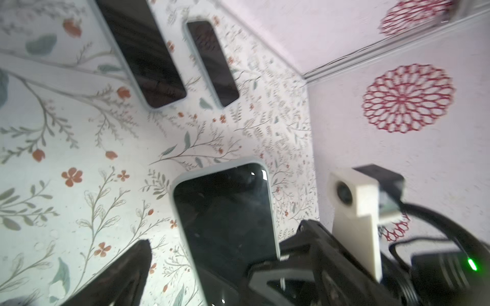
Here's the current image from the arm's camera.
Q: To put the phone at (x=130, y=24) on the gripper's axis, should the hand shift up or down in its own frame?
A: up
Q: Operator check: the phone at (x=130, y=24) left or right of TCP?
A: left
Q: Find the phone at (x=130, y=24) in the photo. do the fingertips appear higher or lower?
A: lower
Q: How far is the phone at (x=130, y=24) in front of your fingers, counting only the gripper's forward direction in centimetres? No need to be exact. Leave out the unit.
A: 21
